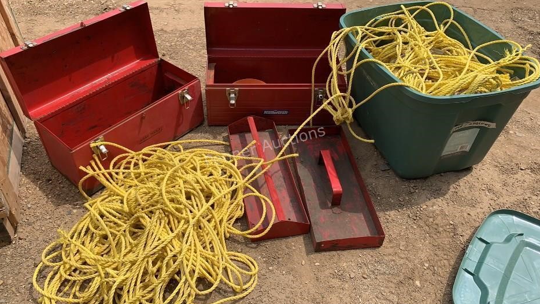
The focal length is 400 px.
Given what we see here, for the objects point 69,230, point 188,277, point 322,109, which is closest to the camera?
point 188,277

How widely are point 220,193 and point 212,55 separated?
158cm

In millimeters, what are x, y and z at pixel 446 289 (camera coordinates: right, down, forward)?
(1110, 866, 2526)

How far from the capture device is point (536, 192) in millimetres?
3097

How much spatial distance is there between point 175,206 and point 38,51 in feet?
5.10

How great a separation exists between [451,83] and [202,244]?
6.40ft

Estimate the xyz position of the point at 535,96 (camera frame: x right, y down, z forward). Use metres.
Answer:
(2.67, -0.56, 4.03)

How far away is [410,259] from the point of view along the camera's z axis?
2.68 meters

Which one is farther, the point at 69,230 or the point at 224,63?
the point at 224,63

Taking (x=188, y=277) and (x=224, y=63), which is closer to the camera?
(x=188, y=277)

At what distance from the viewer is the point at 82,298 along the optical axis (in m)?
2.34

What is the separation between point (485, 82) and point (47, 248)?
3060mm

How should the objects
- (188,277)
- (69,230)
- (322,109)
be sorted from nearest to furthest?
1. (188,277)
2. (69,230)
3. (322,109)

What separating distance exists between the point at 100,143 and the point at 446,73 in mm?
2553

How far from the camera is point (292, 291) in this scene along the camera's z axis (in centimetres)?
250

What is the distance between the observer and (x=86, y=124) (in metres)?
3.29

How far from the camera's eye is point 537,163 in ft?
10.9

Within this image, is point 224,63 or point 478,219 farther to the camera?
point 224,63

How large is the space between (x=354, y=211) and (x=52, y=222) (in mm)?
2153

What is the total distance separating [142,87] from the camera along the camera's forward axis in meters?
3.53

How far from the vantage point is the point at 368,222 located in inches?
112

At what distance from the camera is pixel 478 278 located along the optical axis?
242 centimetres

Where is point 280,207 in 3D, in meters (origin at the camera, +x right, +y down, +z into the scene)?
(0.07, 0.39, 2.75)
